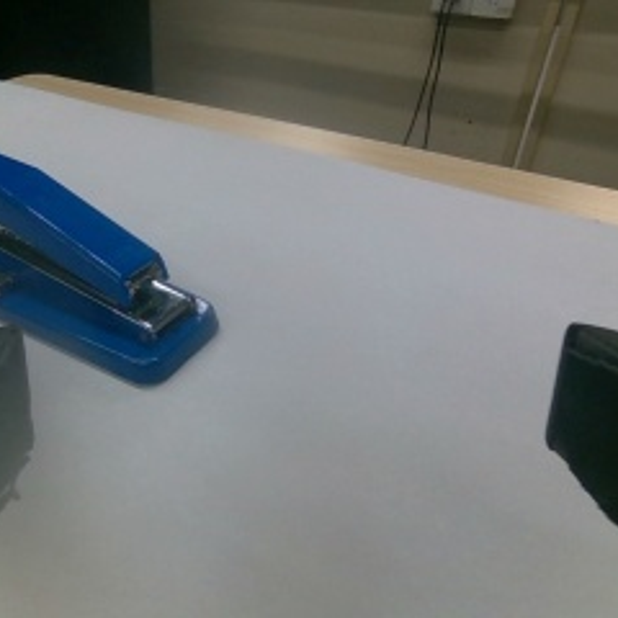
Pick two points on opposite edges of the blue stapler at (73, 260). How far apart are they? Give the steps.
Real span ≈ 5.8 cm
Opposite edges: (36, 336), (98, 212)
Span in pixels = √((98 − 36)² + (336 − 212)²) = 139 px
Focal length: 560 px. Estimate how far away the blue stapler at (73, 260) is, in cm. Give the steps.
Distance from the camera = focal length × real span / span in pixels = 560 × 5.8 / 139 = 23.4 cm
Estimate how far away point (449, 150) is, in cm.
140.6
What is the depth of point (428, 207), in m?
0.326
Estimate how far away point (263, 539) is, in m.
0.164
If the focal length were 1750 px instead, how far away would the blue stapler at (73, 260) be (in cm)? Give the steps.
Distance from the camera = focal length × real span / span in pixels = 1750 × 5.8 / 139 = 73.0 cm
